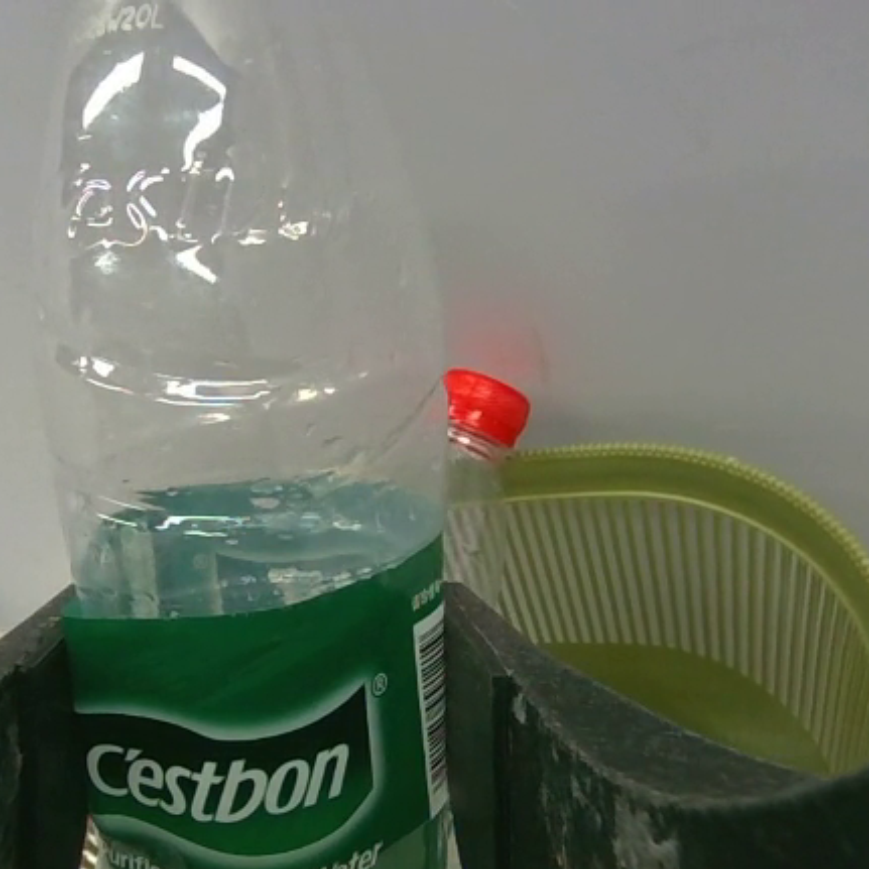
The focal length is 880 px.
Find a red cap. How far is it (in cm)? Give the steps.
Position in the image: (488, 404)
Edge pixels: (446, 389), (525, 424)
Span in pixels = √((525 − 446)² + (424 − 389)²) = 86 px
Real span ≈ 2.9 cm
Distance = focal length × real span / span in pixels = 880 × 2.9 / 86 = 29.7 cm
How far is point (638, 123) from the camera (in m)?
0.217
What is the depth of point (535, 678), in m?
0.098
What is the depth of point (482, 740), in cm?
10.5
